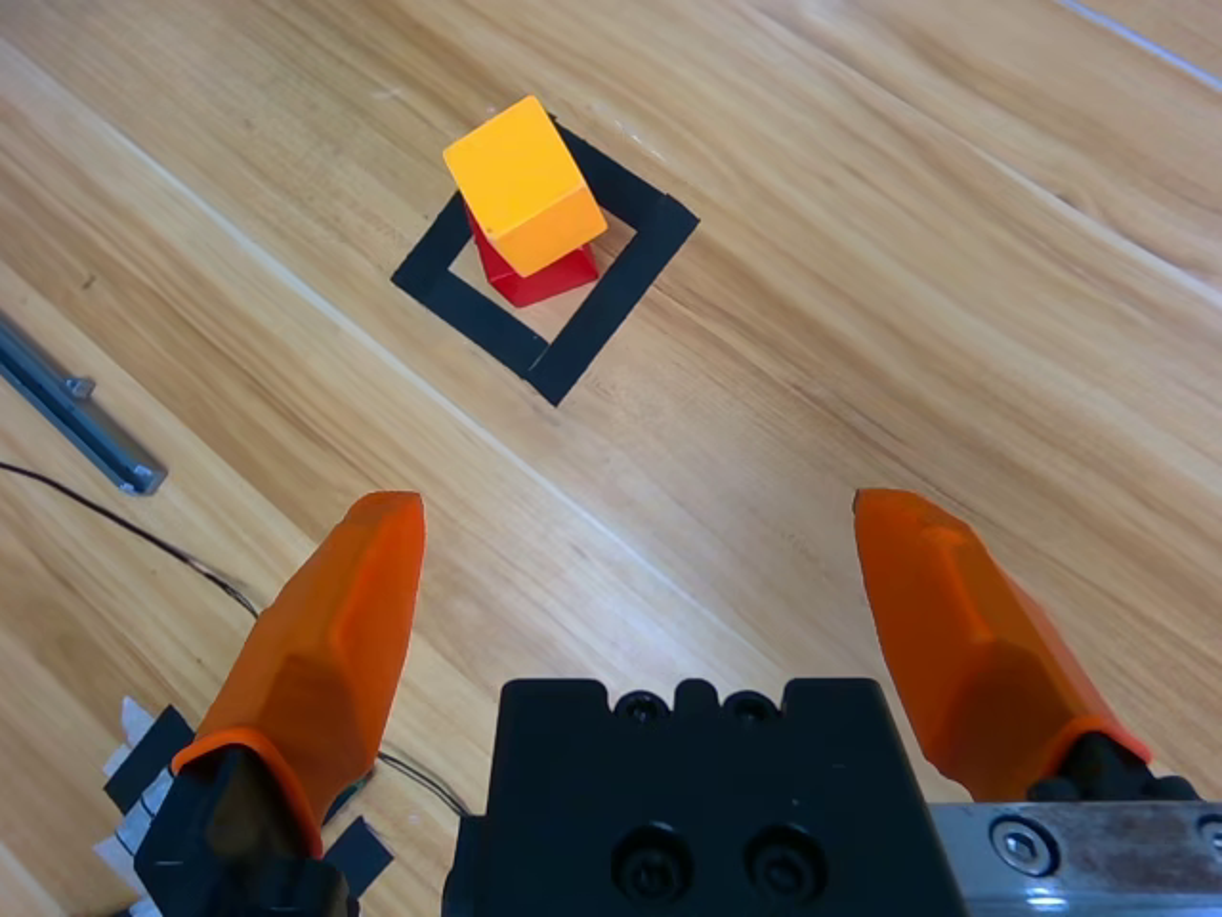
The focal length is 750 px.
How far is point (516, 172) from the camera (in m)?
0.253
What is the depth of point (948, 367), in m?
0.300
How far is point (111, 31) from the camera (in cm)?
38.5
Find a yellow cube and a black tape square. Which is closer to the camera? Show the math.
Yellow cube: pixel (520, 180), depth ≈ 25.2 cm
Black tape square: pixel (659, 220), depth ≈ 32.6 cm
Comparison: 25.2 < 32.6
Closer: yellow cube
